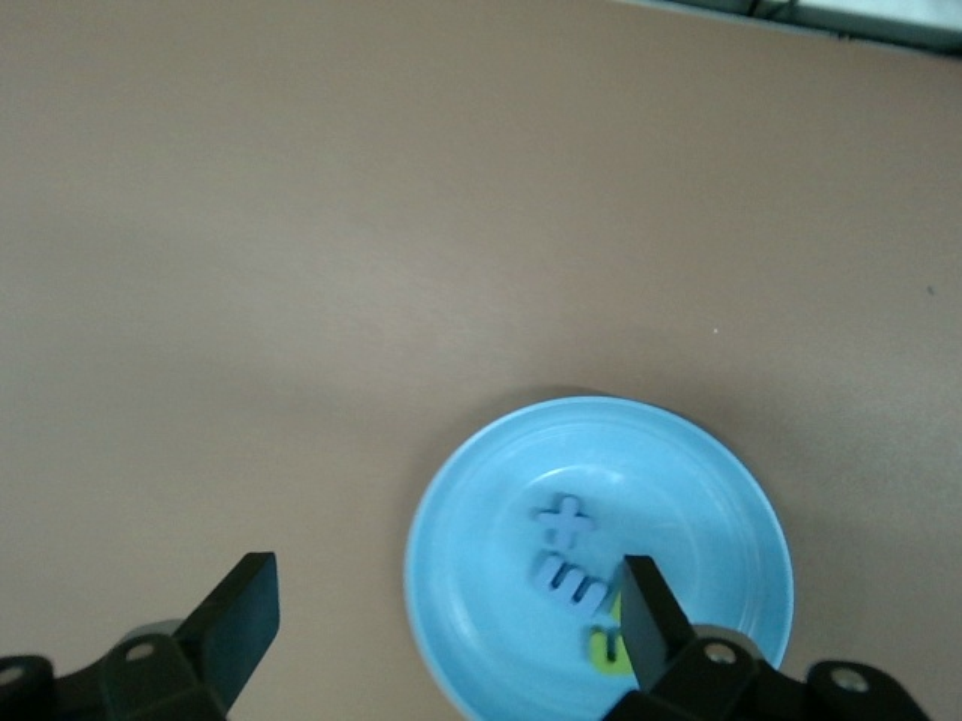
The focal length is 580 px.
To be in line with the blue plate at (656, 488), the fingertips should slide 10.2 cm right.
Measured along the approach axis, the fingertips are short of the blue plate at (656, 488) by 15.0 cm.
